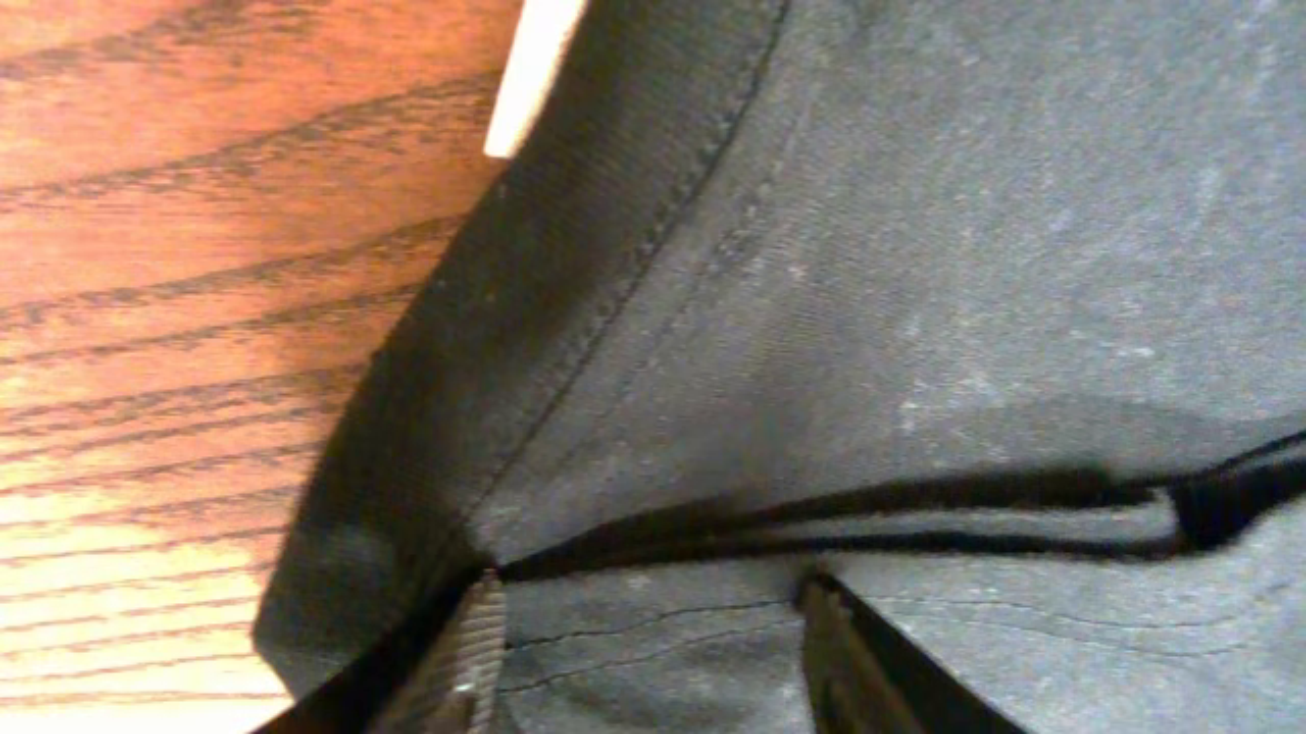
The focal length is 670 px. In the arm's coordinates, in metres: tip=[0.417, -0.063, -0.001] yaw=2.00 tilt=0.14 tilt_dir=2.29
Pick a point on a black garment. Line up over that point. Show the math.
Black garment: at (860, 304)
Going straight down, the gripper lands at: (647, 592)
Offset right in the picture ≈ 0.028 m
Offset up in the picture ≈ 0.042 m
Picture right, in the arm's axes = (cos(yaw), sin(yaw)) = (cos(2.00), sin(2.00)) = (-0.416, 0.909)
Picture up, in the arm's axes = (-sin(yaw), cos(yaw)) = (-0.909, -0.416)
Move = offset right × picture right + offset up × picture up = 0.028 × (-0.416, 0.909) + 0.042 × (-0.909, -0.416) = (-0.050, 0.008) m
New position = tip + move = (0.417, -0.063) + (-0.050, 0.008) = (0.367, -0.055) m
Length of the move = √((-0.050)² + 0.008²) = 0.051 m
Lined up before moving (within 0.02 m)? 0.051 ≥ 0.02, so no
